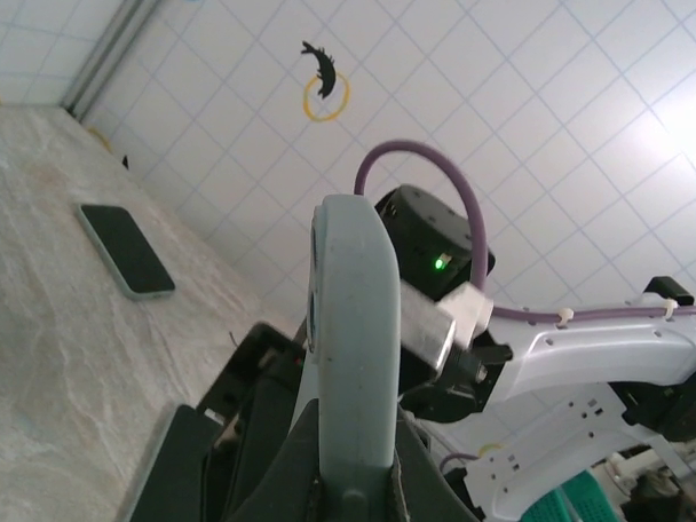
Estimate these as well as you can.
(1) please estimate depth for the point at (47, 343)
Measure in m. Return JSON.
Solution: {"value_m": 0.411}
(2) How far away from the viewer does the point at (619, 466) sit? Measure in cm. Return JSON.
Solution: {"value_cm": 128.7}
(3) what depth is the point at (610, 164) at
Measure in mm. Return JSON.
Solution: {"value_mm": 684}
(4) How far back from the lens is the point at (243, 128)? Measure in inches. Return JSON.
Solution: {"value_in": 28.8}
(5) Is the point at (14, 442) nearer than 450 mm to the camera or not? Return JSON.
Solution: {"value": true}
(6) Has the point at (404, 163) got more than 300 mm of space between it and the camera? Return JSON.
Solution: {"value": true}
